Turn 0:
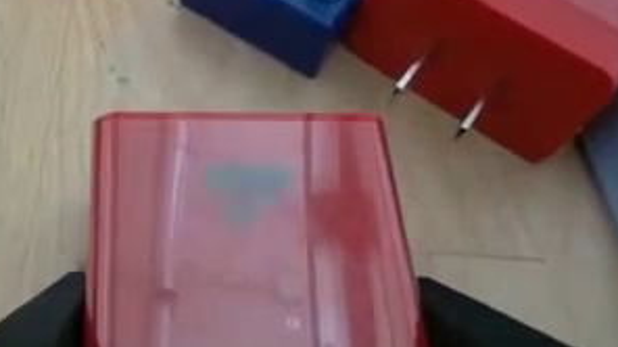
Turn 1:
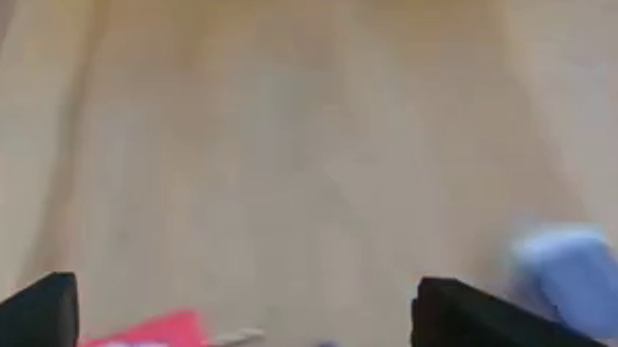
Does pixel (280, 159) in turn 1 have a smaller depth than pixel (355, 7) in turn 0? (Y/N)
N.
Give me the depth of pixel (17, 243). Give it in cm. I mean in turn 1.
23.2 centimeters.
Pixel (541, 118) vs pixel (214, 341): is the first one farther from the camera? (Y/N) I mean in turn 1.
Y.
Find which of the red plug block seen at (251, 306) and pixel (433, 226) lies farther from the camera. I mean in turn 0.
Pixel (433, 226).
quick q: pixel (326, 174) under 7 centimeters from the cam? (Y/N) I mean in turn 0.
N.
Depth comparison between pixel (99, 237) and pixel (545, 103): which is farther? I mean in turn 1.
Pixel (545, 103).
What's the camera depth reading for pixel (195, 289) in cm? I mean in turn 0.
8.5 centimeters.
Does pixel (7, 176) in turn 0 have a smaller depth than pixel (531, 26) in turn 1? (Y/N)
Y.
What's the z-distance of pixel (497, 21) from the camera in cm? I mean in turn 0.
12.5 centimeters.
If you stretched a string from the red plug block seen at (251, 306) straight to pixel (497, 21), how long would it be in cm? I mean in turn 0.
7.0 centimeters.
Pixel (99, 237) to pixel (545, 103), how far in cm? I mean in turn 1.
18.6 centimeters.
